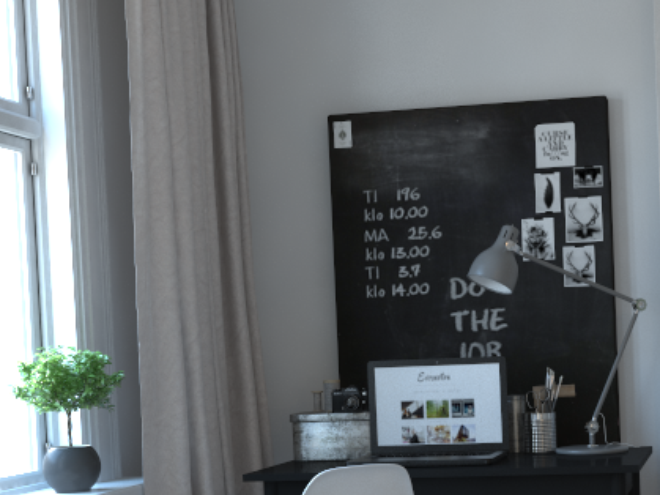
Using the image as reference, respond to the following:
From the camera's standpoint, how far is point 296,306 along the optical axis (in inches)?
193

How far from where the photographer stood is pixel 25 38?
166 inches

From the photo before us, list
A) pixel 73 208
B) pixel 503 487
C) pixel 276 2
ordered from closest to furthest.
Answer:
pixel 503 487 < pixel 73 208 < pixel 276 2

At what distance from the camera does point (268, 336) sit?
4927 mm

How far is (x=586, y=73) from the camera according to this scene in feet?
15.3

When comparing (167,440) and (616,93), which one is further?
(616,93)

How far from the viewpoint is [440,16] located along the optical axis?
482cm

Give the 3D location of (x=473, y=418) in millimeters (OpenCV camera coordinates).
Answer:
(444, 531, 4320)

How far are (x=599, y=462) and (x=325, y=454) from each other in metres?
0.96

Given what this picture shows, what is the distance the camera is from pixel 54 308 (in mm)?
4171

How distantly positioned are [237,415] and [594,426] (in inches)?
46.2

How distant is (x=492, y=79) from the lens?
4756mm

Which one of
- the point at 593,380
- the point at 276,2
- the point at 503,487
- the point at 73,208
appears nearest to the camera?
the point at 503,487

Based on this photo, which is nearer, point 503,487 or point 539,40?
point 503,487

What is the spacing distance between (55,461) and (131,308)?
0.78 meters

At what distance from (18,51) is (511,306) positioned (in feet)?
5.62

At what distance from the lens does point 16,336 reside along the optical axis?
407cm

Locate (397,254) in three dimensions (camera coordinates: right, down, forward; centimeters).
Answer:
(23, 2, 475)

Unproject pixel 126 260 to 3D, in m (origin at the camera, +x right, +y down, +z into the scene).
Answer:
(-0.63, 0.05, 4.52)

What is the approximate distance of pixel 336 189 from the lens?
4828 mm

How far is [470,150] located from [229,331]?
100 centimetres

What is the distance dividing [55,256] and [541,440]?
5.12 ft

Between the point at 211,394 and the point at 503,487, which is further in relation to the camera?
the point at 211,394
